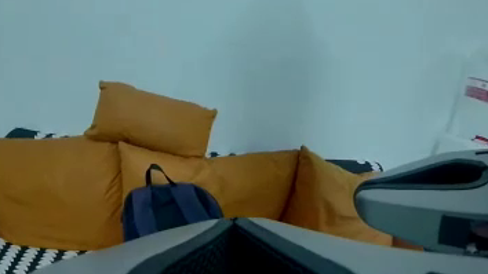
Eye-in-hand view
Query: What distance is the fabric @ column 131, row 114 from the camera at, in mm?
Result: 530 mm
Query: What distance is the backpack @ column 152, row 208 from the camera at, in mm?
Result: 404 mm
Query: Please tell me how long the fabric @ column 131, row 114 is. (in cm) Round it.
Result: 33 cm
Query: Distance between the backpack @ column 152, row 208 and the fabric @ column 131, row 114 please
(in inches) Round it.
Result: 10 in
